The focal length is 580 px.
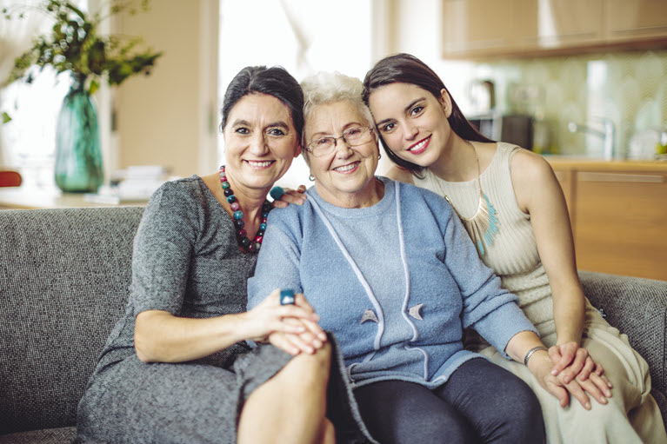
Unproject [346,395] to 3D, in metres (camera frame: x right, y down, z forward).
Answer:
(0.03, 0.34, 1.14)

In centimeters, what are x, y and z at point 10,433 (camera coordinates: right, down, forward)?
(-79, 51, 140)

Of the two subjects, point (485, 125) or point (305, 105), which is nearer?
point (305, 105)

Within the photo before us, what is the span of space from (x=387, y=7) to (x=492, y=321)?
4124mm

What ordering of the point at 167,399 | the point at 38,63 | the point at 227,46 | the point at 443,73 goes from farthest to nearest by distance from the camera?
the point at 443,73
the point at 227,46
the point at 38,63
the point at 167,399

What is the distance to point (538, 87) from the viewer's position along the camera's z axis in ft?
14.3

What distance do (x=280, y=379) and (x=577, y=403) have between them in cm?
70

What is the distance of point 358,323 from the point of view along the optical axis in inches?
53.8

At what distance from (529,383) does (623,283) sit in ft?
1.78

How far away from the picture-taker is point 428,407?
4.00ft

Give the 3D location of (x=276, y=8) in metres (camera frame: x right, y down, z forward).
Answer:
(-0.42, -1.61, 4.33)

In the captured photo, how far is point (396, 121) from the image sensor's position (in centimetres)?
158

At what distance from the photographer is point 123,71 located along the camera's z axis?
7.63 feet

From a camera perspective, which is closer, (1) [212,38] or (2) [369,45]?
(1) [212,38]

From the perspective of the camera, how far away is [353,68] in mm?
5129

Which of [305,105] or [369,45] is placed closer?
[305,105]

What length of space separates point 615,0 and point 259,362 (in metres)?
3.64

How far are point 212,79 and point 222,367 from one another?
9.51 ft

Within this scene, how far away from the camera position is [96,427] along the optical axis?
1239 mm

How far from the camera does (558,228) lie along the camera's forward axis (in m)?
1.52

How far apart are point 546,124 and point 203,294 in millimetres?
3535

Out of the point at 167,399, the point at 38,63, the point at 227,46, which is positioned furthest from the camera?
the point at 227,46

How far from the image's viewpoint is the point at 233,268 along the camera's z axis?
4.71 ft
